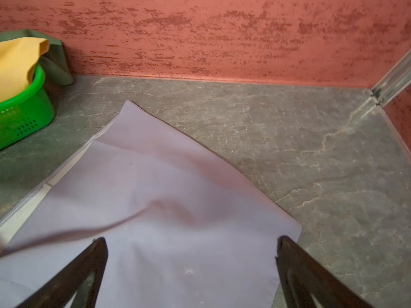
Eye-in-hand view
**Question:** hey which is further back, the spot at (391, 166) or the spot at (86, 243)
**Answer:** I'd go with the spot at (391, 166).

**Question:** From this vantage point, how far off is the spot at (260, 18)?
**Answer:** 36.1 cm.

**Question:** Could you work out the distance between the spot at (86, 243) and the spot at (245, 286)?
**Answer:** Close to 24.0 cm.

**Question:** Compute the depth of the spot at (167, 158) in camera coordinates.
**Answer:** It's 33.4 cm away.

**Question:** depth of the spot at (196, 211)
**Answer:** It's roughly 28.7 cm from the lens.

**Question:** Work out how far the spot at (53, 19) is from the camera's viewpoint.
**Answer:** Maybe 36.5 cm.

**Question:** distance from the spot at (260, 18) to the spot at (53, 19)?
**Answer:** roughly 46.8 cm

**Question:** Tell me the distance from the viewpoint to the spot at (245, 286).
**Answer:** Estimated at 24.3 cm.

